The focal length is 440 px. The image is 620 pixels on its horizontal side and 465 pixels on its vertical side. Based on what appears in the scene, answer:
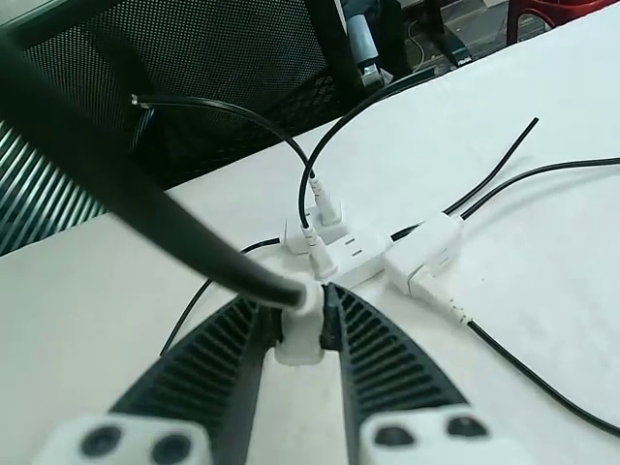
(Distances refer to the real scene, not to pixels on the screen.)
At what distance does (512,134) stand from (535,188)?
5.7cm

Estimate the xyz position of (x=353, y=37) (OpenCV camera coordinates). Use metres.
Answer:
(0.059, -0.353, 0.792)

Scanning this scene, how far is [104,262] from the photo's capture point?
0.421 m

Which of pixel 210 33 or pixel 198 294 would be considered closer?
pixel 198 294

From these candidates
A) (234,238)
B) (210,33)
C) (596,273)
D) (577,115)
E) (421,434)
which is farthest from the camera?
(210,33)

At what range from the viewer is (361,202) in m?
0.335

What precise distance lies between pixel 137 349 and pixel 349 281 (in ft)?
0.569

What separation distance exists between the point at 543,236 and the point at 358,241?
110mm

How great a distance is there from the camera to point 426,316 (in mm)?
256

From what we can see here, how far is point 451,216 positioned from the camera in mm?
295

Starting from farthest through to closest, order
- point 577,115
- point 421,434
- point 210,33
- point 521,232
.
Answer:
point 210,33 > point 577,115 > point 521,232 > point 421,434

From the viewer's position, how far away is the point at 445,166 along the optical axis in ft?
1.071

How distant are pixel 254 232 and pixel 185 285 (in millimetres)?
70

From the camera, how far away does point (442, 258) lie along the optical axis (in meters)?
0.262

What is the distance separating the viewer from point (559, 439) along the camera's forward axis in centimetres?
19.5

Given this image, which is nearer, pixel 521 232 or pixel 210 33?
pixel 521 232

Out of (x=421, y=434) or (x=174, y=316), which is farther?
(x=174, y=316)

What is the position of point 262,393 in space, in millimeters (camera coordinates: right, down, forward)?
(-35, 98, 266)

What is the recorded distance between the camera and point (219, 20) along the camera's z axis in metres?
0.576

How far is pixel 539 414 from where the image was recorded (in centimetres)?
20.4

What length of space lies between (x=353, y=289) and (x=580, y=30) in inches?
11.62

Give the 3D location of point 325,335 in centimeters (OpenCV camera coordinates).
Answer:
(0.1, 2.9, 12.3)

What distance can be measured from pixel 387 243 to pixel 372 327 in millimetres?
174
